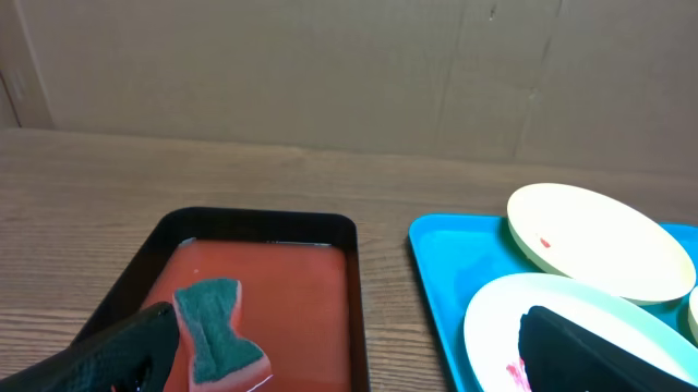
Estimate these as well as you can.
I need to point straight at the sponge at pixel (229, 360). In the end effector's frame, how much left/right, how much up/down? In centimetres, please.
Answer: You'd move 7.7 cm left and 12.2 cm down.
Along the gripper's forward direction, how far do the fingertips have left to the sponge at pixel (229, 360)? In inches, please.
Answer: 3.4 in in the pointing direction.
